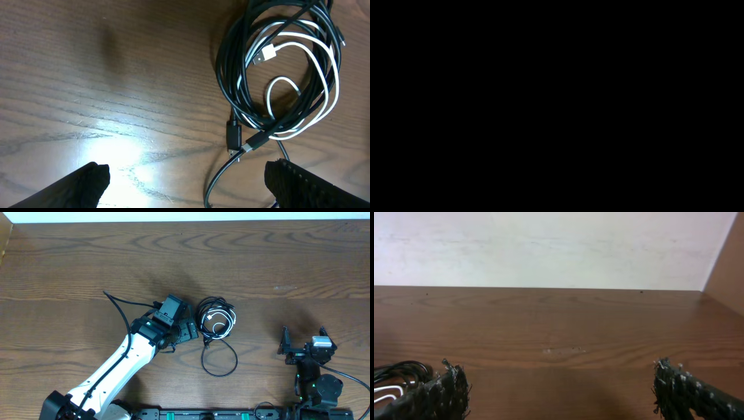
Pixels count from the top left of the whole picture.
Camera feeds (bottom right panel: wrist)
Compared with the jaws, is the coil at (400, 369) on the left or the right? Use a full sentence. With the gripper as reference, the coil at (400, 369) sits to the left.
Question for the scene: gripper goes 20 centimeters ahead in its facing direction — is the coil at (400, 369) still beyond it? No.
